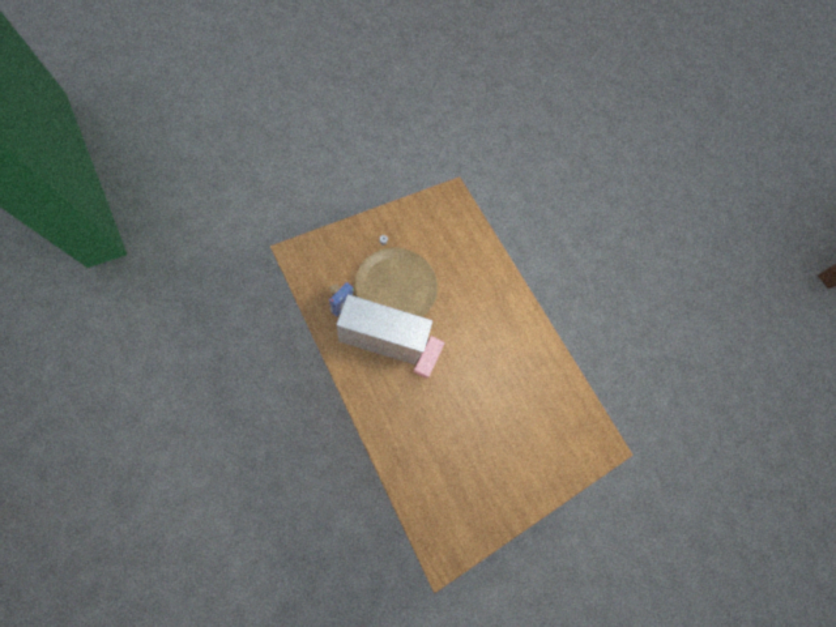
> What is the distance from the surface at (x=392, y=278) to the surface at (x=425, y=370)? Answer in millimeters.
273mm
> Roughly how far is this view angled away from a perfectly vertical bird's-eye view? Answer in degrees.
21 degrees
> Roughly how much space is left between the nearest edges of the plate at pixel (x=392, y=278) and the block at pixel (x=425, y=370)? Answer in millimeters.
57mm
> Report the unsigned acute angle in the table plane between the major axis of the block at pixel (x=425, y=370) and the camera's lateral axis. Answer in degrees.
65 degrees
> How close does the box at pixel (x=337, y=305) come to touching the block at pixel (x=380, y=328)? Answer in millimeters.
17mm
